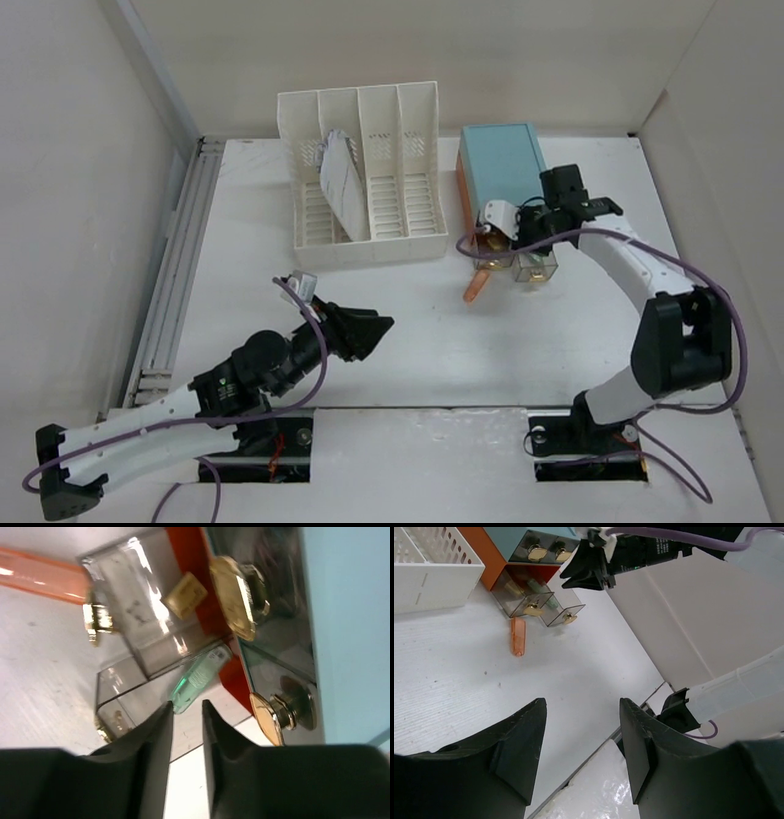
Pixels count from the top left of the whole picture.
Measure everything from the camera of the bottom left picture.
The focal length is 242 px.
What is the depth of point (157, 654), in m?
0.227
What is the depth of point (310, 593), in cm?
8.1
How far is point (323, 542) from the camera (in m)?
0.074
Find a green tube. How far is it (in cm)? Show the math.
Location: (198, 676)
Edge pixels: (188, 670), (208, 685)
Span in pixels = sqrt((208 - 188)^2 + (685 - 670)^2) = 25 px
True span: about 2.7 cm
Depth = focal length * true span / span in pixels = 242 * 2.7 / 25 = 26.1 cm
